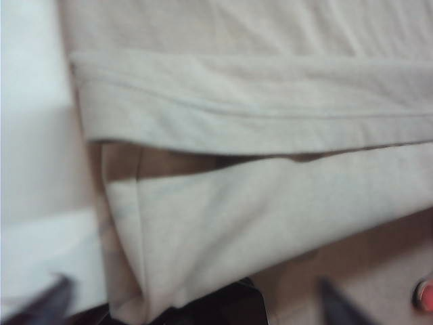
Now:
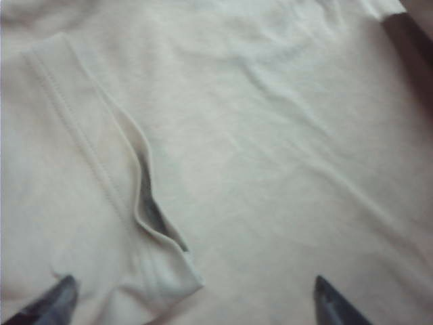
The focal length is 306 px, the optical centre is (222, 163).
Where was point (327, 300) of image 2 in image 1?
on the gripper
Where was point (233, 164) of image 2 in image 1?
out of view
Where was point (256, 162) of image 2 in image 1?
out of view
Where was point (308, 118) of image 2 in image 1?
out of view
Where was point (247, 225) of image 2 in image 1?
out of view
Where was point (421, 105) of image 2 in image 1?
out of view
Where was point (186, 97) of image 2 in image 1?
out of view
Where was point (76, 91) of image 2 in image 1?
out of view
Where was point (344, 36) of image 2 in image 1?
out of view
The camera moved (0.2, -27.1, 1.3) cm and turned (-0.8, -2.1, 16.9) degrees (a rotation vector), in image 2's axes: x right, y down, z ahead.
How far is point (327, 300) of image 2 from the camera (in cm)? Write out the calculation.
Match in image 1: it moves with the camera, so can't triangulate
Estimated depth ≈ 8.3 cm
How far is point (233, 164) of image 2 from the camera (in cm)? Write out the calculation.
Match in image 1: out of view, so can't triangulate
Estimated depth ≈ 20.9 cm
